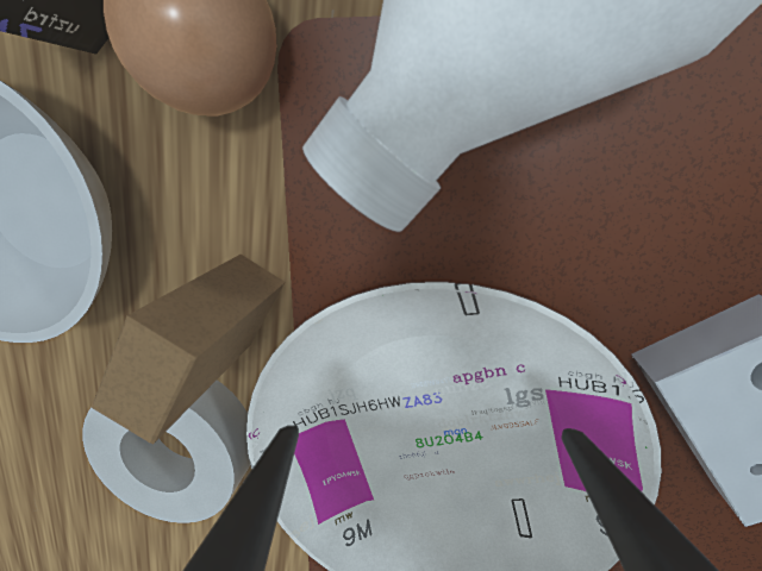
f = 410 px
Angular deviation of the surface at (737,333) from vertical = 0 degrees
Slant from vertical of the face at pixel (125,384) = 90 degrees
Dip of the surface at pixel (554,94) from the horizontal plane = 58 degrees
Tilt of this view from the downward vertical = 21 degrees
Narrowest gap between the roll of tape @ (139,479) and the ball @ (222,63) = 0.099m
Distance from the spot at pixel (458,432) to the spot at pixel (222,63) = 0.138m
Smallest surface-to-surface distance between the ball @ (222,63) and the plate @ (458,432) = 0.061m
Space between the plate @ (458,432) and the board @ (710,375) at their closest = 0.005m
